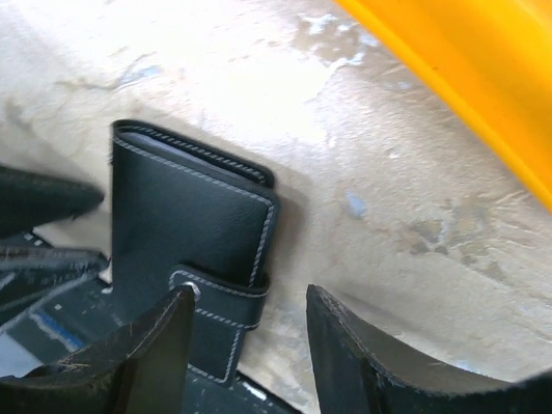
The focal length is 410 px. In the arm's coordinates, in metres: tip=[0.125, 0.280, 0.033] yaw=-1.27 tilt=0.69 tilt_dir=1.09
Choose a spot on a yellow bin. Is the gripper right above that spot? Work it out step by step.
Yellow bin: at (494, 52)
Spot straight below the gripper: (259, 285)
Offset right in the picture: about 0.064 m
Offset up in the picture: about 0.079 m
Picture right, in the arm's axes = (cos(yaw), sin(yaw)) = (cos(-1.27), sin(-1.27)) = (0.296, -0.955)
Picture up, in the arm's axes = (-sin(yaw), cos(yaw)) = (0.955, 0.296)
Move = offset right * picture right + offset up * picture up = 0.064 * (0.296, -0.955) + 0.079 * (0.955, 0.296) = (0.094, -0.038) m
New position = tip + move = (0.125, 0.280) + (0.094, -0.038) = (0.219, 0.242) m
Distance to move = sqrt(0.094^2 + (-0.038)^2) = 0.101 m
Lined up (within 0.02 m)? 0.101 >= 0.02, so no
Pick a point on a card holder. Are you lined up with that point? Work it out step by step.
Card holder: at (196, 208)
Spot straight below the gripper: (259, 285)
Offset right in the picture: about -0.025 m
Offset up in the picture: about 0.028 m
Picture right, in the arm's axes = (cos(yaw), sin(yaw)) = (cos(-1.27), sin(-1.27)) = (0.296, -0.955)
Picture up, in the arm's axes = (-sin(yaw), cos(yaw)) = (0.955, 0.296)
Move = offset right * picture right + offset up * picture up = -0.025 * (0.296, -0.955) + 0.028 * (0.955, 0.296) = (0.019, 0.032) m
New position = tip + move = (0.125, 0.280) + (0.019, 0.032) = (0.144, 0.312) m
Distance to move = sqrt(0.019^2 + 0.032^2) = 0.037 m
Lined up (within 0.02 m)? 0.037 >= 0.02, so no
